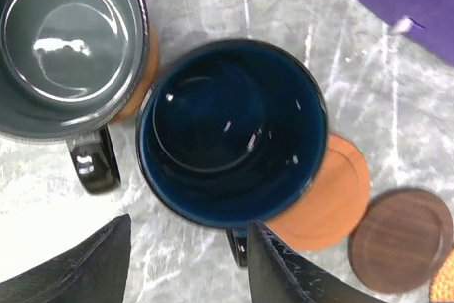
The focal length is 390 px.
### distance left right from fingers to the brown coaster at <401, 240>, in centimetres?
16.1 cm right.

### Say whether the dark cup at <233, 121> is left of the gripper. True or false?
False.

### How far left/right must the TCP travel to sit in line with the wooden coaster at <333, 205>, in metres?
0.100 m right.

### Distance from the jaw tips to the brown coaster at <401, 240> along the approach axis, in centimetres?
8.0 cm.

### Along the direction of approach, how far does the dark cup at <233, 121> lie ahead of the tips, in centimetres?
11.2 cm.

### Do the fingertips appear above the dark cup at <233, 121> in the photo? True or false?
False.

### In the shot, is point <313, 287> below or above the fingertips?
Below.

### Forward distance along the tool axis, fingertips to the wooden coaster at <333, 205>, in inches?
3.6 in.

